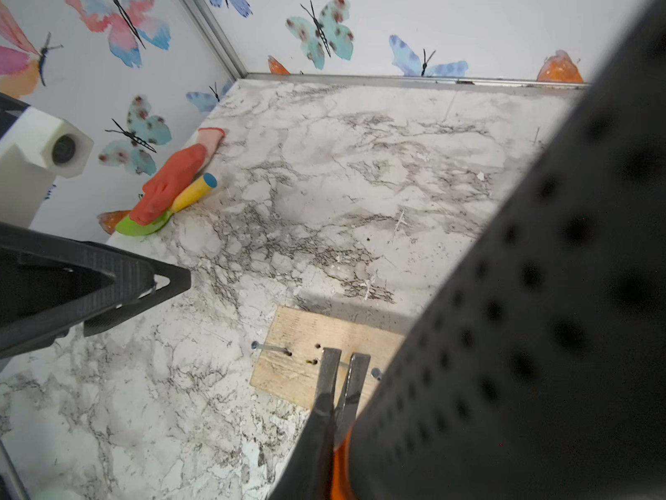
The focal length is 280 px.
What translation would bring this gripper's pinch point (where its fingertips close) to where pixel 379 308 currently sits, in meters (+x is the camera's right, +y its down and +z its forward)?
(0.044, 0.011, 0.213)

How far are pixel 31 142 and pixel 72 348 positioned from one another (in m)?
0.424

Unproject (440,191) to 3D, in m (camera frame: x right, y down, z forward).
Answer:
(0.138, -0.069, 0.346)

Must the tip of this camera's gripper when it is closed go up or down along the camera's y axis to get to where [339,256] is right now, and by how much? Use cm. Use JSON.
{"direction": "up", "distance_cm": 4.3}

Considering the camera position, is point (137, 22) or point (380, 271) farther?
point (137, 22)

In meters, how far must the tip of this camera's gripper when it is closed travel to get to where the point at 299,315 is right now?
0.205

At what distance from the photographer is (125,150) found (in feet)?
1.964

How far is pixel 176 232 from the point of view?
50.0 centimetres

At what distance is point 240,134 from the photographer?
0.563m

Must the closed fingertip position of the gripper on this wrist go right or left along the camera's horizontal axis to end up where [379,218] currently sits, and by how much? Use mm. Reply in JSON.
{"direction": "right", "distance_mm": 54}

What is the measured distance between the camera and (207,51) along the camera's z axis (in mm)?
648

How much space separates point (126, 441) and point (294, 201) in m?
0.346

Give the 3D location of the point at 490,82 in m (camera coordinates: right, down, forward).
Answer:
(0.248, -0.244, 0.416)

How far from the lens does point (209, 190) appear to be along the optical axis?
1.582 ft

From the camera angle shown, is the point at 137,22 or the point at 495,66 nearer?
the point at 495,66

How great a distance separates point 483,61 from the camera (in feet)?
1.349

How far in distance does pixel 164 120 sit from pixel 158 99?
3.7 centimetres

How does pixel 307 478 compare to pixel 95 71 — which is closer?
pixel 307 478

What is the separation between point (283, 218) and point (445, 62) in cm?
35.5

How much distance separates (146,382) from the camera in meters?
0.385

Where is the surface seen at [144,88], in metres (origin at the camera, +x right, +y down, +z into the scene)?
(-0.372, -0.299, 0.588)

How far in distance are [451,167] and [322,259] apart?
204 millimetres

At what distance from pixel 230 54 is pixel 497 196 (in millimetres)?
661

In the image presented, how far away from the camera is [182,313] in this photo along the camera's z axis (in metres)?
0.415

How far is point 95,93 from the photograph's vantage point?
539 mm

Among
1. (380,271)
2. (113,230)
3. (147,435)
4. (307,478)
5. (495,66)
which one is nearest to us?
(307,478)

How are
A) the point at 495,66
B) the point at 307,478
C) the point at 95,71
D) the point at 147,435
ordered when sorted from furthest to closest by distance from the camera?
the point at 95,71
the point at 495,66
the point at 147,435
the point at 307,478
